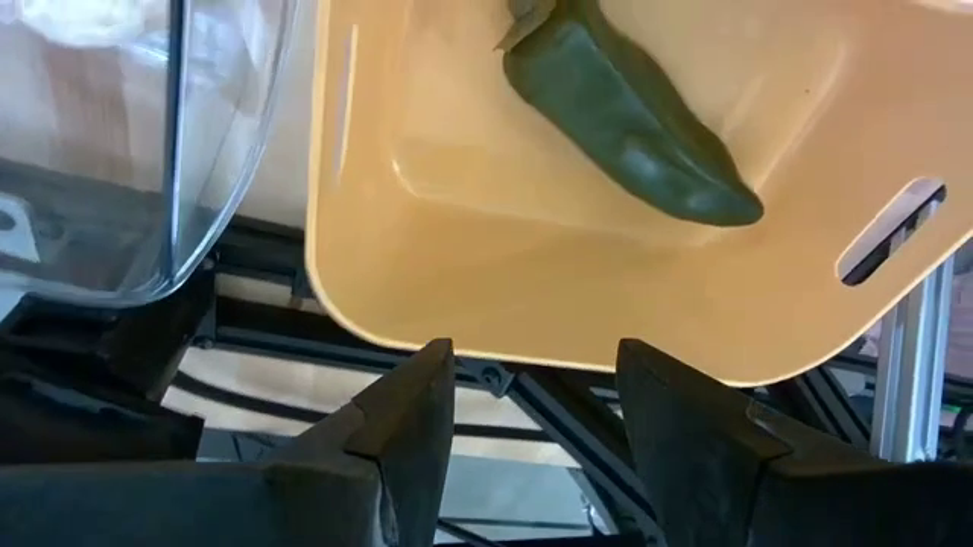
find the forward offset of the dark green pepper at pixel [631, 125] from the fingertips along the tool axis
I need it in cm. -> 8.4
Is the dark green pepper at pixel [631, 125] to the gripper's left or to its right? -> right
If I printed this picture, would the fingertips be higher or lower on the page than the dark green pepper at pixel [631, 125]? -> lower
